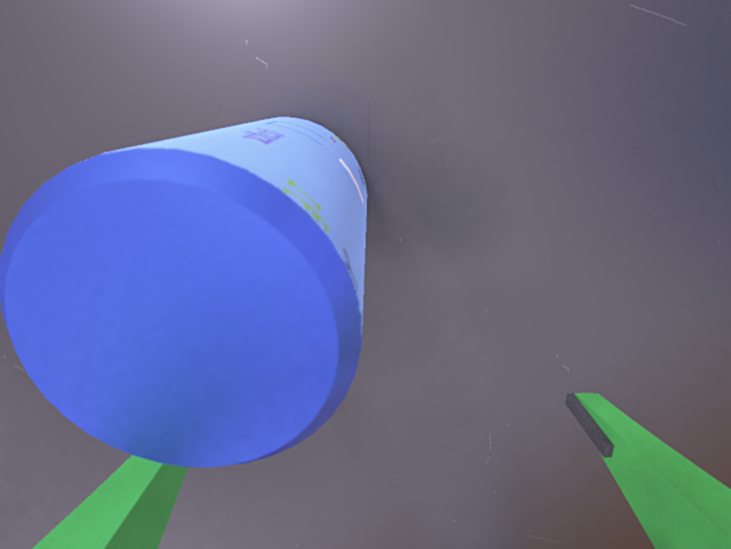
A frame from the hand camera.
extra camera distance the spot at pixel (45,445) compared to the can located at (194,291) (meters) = 0.17
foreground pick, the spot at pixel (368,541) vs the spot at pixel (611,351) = spot at pixel (611,351)
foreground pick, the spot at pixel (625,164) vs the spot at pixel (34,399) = spot at pixel (625,164)
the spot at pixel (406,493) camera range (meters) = 0.26
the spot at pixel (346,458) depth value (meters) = 0.25
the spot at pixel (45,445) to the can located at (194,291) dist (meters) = 0.25
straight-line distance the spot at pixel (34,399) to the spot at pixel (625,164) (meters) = 0.32
